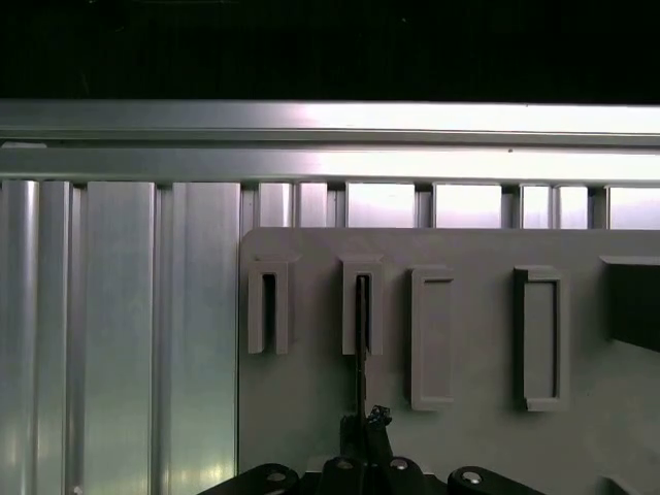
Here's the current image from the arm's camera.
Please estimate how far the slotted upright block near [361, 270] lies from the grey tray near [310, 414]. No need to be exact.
0.07 metres
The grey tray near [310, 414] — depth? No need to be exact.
0.18 metres
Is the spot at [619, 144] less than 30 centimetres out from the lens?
Yes
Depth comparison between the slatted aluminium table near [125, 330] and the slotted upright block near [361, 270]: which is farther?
The slatted aluminium table
